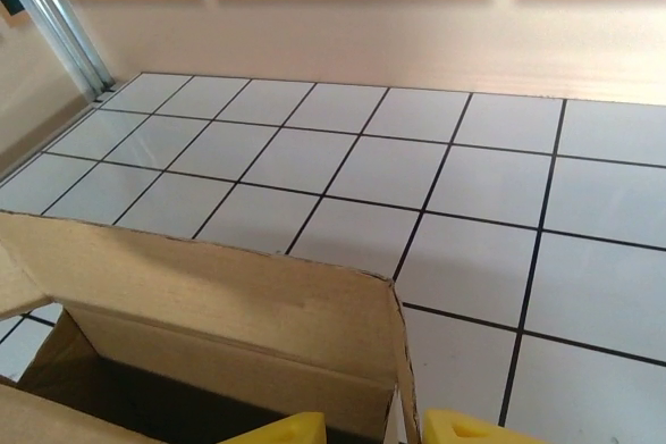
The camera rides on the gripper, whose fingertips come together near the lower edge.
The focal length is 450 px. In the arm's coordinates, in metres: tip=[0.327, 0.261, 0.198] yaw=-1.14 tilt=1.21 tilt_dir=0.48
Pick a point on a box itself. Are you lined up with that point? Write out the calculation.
Box itself: at (187, 343)
Where the gripper would land if lowered straight down: below the image
Offset right in the image ≈ -0.070 m
Offset up in the image ≈ 0.051 m
Image right, in the arm's axes = (cos(yaw), sin(yaw)) = (cos(-1.14), sin(-1.14)) = (0.418, -0.909)
Image up, in the arm's axes = (-sin(yaw), cos(yaw)) = (0.909, 0.418)
Move = offset right · image right + offset up · image up = -0.070 · (0.418, -0.909) + 0.051 · (0.909, 0.418) = (0.017, 0.085) m
Target = tip + move = (0.327, 0.261) + (0.017, 0.085) = (0.344, 0.346) m
Distance to move = √(0.017² + 0.085²) = 0.087 m
Lined up (within 0.02 m)? 0.087 ≥ 0.02, so no
